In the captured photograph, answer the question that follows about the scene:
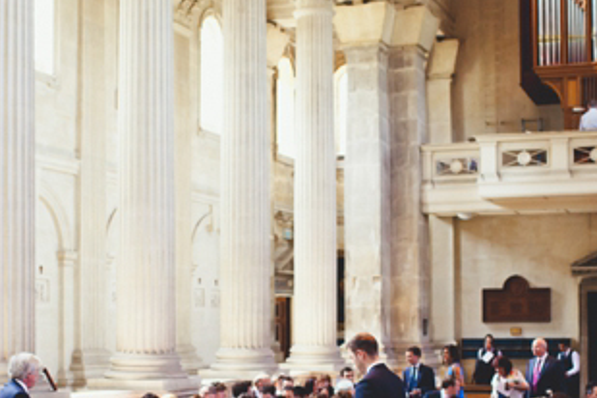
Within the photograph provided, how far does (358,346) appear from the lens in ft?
24.1

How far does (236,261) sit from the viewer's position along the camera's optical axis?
18.2 metres

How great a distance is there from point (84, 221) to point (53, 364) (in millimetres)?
2800

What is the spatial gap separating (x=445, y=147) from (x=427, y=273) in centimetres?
313

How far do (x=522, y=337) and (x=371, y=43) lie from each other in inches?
322

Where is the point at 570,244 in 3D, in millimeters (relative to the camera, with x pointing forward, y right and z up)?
(27312, 6655, -1113)

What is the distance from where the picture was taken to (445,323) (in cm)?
2724

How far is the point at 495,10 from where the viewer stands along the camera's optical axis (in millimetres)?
28259

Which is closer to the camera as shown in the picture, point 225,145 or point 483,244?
point 225,145

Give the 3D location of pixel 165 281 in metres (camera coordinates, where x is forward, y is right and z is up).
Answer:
(15.21, -1.82, -1.12)

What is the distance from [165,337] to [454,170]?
38.6 ft

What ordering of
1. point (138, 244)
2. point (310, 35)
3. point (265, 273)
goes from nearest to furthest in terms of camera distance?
point (138, 244), point (265, 273), point (310, 35)

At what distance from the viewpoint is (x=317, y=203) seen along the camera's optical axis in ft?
71.4

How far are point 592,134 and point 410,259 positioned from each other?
5.02 meters

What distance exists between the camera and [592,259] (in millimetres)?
26876

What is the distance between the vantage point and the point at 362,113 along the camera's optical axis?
2493 cm

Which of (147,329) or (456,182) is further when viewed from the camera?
(456,182)

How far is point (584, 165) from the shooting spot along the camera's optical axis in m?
23.0

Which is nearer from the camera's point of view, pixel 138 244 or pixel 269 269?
pixel 138 244

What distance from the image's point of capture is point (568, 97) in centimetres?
2458

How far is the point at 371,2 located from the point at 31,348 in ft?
49.1

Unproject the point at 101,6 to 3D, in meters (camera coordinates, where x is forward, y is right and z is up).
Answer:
(21.94, -3.84, 3.74)

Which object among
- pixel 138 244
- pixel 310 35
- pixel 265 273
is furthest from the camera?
pixel 310 35
